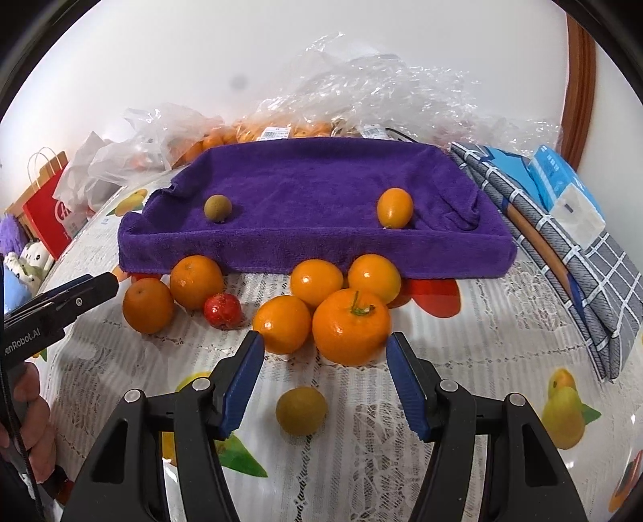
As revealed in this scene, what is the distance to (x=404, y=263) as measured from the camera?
16.4 cm

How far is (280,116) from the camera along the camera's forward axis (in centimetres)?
37.2

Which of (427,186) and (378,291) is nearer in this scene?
(378,291)

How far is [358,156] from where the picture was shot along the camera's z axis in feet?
0.992

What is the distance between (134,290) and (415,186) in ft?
0.923

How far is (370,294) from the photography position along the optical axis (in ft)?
0.420

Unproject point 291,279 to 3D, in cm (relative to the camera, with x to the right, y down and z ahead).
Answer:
(-2.1, 0.4, 15.3)

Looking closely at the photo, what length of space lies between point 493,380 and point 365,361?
8.8 cm

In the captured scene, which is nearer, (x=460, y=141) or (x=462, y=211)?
(x=462, y=211)

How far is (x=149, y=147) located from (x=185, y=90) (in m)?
0.247

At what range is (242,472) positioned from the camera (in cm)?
8.9

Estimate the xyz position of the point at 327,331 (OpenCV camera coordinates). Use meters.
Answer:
(0.000, 0.028, 0.120)

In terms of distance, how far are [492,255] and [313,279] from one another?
0.137 metres

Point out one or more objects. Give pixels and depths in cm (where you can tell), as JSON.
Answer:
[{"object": "loose greenish fruit", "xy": [300, 410], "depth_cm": 10.1}, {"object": "small orange fruit", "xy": [395, 208], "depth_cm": 19.3}, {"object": "small red fruit", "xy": [222, 310], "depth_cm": 14.0}, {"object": "folded checked cloth", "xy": [583, 257]}, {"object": "small greenish fruit", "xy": [218, 208], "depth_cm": 21.1}, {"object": "purple towel-lined tray", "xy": [322, 249], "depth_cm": 16.1}]

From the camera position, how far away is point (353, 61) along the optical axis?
0.321 m

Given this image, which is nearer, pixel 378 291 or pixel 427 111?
pixel 378 291

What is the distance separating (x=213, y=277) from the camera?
15.3cm

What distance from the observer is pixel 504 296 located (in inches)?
6.35
